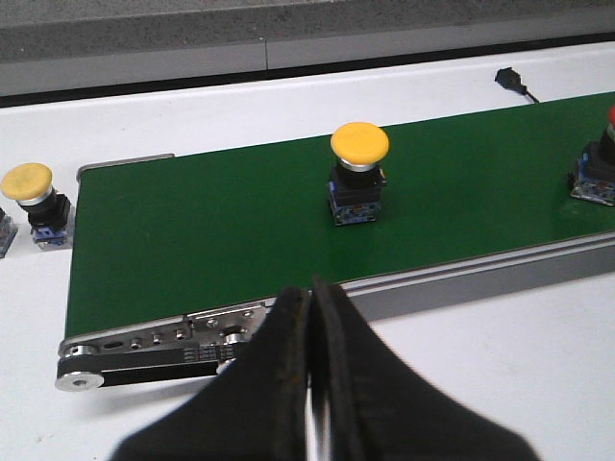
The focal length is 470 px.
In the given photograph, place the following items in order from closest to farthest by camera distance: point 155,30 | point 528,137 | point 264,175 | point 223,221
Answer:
point 223,221
point 264,175
point 528,137
point 155,30

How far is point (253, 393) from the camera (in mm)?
70

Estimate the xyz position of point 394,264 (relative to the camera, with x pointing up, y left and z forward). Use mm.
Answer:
(-39, -61, 335)

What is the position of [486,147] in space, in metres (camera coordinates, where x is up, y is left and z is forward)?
(0.053, -0.154, 0.410)

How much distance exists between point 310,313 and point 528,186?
32.3 centimetres

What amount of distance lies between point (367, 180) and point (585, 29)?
0.504 m

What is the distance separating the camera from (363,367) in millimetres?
78

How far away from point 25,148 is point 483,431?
1.813ft

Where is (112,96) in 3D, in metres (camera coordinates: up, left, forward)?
(0.132, 0.228, 0.555)

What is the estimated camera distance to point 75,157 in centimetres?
49.3

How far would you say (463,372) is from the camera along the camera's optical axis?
35.6 centimetres

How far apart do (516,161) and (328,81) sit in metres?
0.262

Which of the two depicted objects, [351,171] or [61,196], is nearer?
[351,171]

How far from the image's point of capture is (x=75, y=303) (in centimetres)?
31.5

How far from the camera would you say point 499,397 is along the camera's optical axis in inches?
13.57

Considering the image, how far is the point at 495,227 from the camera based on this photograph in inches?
14.00

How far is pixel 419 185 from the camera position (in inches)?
15.02

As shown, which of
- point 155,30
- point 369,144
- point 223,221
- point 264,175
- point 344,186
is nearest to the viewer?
point 369,144

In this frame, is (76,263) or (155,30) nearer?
(76,263)

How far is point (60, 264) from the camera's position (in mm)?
414

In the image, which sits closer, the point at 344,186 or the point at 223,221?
the point at 344,186

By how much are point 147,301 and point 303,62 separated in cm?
36.9

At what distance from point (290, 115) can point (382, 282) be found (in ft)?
0.882
